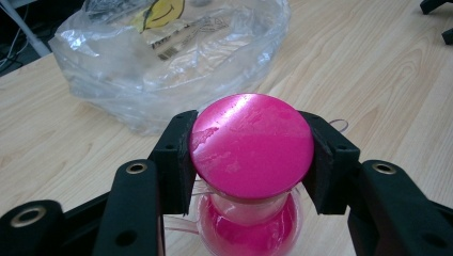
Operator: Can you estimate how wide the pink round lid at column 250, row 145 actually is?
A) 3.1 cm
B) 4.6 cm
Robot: B)
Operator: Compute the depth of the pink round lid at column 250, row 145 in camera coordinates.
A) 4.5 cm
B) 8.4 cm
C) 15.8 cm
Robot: B)
